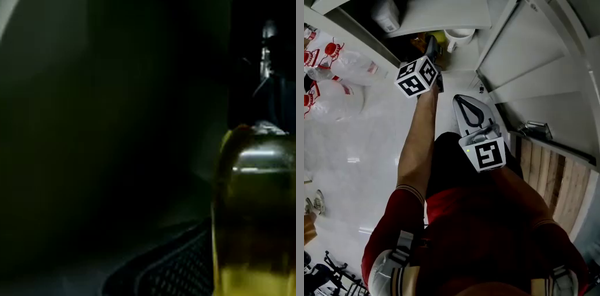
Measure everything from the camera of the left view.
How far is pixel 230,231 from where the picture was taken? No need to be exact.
0.07 m.

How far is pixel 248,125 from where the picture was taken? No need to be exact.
0.07 m.

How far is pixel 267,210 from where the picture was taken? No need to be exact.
0.06 m.

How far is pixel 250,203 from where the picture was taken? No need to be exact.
0.06 m.

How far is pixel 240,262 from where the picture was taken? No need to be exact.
0.07 m.

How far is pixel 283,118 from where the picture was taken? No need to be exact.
0.06 m.

